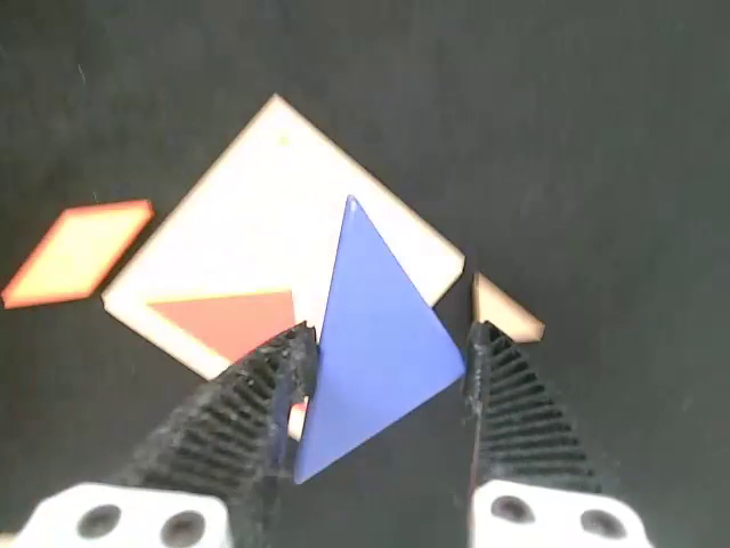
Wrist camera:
So how far away from us is the square wooden tray at (262, 184) in this picture (centimetres)? Digits only.
Answer:
24.0
How far does the camera sit from the spot at pixel (280, 155) (centimetres)? Digits only.
Answer:
24.0
Looking at this photo, what's the depth of the spot at pixel (722, 285) (centimetres)? Digits only.
Answer:
30.1
Give me the range from the camera to the spot at pixel (684, 331). (Unit: centimetres) Digits only.
Answer:
30.1
Depth reading at the spot at pixel (424, 143) (centimetres)? Digits only.
Answer:
25.4
Quick sanity check: the spot at pixel (168, 55) more than 11cm out from the camera?
Answer:
yes
How far away does the spot at pixel (175, 308) sit from the point where this was shot (centimetres)? Digits only.
Answer:
23.8
What's the camera depth reading for the spot at pixel (384, 134) (centimetres)? Digits only.
Answer:
24.9
